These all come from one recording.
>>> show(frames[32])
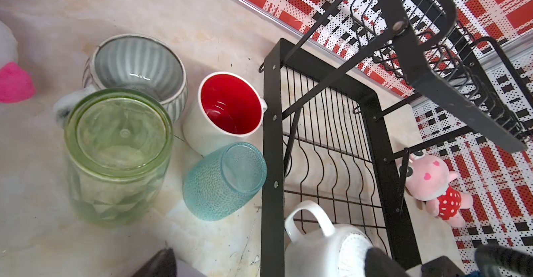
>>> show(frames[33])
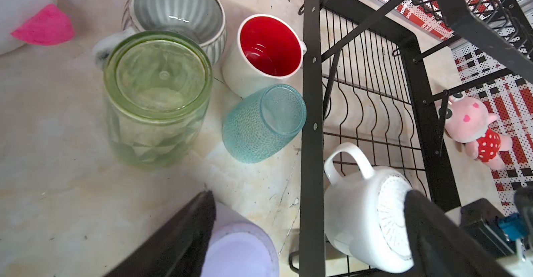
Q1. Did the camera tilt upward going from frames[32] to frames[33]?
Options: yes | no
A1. no

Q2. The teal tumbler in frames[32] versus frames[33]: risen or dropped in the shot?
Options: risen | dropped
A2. dropped

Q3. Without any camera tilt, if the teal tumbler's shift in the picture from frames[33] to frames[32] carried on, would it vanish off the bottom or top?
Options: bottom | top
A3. bottom

